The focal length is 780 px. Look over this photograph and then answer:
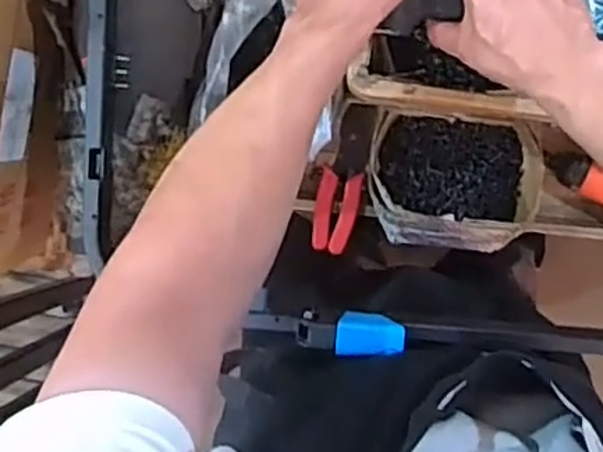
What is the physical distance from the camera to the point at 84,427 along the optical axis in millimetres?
383

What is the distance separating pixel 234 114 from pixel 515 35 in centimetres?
21.2

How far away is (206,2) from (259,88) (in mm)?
207

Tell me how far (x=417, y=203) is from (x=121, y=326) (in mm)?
439

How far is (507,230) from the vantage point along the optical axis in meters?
0.781

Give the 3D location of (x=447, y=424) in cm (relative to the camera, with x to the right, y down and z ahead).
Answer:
(8.1, 11.0, 43.5)

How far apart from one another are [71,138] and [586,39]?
42.5 centimetres

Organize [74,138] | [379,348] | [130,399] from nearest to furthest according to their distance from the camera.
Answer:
[130,399] → [379,348] → [74,138]

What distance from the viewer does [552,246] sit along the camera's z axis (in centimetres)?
142.2

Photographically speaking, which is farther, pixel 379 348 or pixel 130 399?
pixel 379 348

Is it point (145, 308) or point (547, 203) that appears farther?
point (547, 203)

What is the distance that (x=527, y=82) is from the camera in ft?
1.835

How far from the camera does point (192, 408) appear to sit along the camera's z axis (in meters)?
0.432

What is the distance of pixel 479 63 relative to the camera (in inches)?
23.02

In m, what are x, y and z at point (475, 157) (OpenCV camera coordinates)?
(0.187, -0.073, 0.830)

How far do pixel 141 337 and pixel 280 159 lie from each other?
0.147 m

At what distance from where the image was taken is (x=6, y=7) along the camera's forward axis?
25.54 inches

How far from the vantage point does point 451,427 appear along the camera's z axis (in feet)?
1.422

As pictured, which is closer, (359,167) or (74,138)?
(74,138)

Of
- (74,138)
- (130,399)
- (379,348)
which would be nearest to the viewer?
(130,399)

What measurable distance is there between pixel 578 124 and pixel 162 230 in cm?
29.2

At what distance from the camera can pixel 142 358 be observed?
0.441m

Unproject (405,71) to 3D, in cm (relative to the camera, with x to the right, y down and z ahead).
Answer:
(10.1, -15.0, 75.2)
